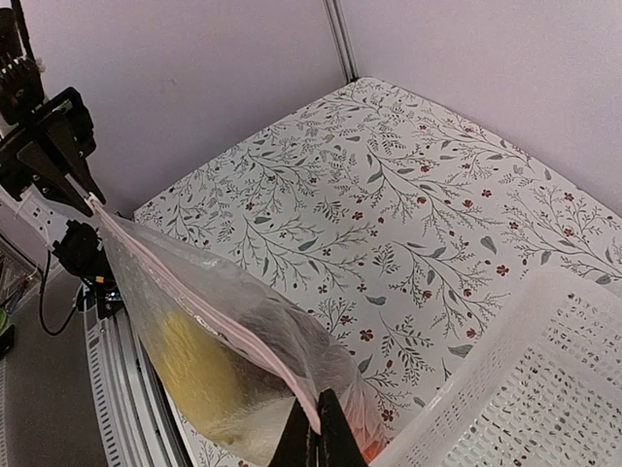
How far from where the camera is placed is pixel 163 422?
379 millimetres

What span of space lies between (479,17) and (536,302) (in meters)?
0.459

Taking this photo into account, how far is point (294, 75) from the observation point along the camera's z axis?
0.794m

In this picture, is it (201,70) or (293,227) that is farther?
(201,70)

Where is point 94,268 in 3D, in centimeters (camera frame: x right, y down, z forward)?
(-41.2, 6.9, 53.3)

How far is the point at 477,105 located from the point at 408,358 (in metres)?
0.491

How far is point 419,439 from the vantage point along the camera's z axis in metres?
0.225

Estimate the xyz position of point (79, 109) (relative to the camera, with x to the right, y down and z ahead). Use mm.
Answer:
(-205, -107, 228)

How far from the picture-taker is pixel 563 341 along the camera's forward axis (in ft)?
0.932

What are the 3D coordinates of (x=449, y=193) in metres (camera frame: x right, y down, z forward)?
(0.219, -0.062, 0.497)

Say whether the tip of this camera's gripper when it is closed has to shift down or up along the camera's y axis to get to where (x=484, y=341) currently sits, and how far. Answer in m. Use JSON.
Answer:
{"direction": "down", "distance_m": 0.043}

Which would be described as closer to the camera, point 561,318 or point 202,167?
point 561,318

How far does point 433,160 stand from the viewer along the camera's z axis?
0.554m

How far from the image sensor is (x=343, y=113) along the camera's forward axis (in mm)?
725

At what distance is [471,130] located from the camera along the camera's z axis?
1.891ft

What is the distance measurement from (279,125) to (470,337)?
629mm

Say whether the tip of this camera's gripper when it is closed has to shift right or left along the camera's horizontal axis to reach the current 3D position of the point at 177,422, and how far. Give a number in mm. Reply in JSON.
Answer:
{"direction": "left", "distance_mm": 186}

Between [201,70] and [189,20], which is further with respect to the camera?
[201,70]

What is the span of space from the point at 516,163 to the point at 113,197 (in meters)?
0.869

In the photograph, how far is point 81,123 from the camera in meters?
0.237

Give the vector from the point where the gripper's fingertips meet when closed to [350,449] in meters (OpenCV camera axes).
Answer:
(0.007, -0.005, -0.032)

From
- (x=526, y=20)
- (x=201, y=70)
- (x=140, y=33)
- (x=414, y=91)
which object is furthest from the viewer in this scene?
(x=414, y=91)

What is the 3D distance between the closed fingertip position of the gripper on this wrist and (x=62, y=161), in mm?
274

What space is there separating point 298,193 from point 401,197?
185 millimetres

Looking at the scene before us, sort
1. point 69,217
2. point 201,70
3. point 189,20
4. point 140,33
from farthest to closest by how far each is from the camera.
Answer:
point 201,70 → point 189,20 → point 140,33 → point 69,217

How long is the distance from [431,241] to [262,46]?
23.55 inches

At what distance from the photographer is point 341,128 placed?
2.257 feet
